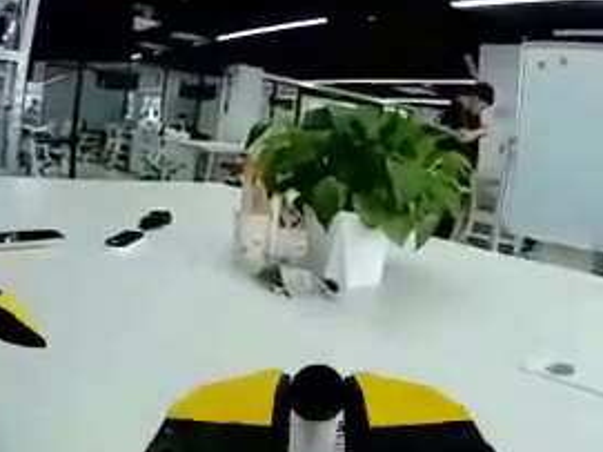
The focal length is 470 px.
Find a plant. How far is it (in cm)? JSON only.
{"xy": [377, 163], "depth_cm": 69.3}
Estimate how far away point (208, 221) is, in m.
1.22
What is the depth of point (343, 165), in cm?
70.8
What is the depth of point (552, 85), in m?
1.27
